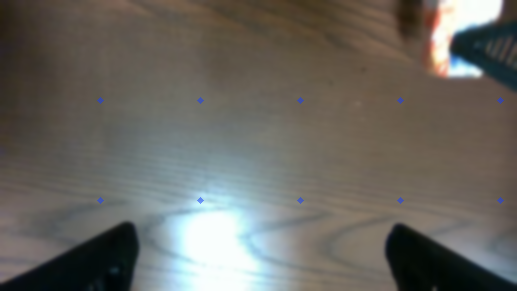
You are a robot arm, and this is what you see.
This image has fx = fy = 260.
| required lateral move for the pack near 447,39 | Right. |
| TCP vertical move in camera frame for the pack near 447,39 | Up. |
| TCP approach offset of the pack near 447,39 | 0.153 m. |
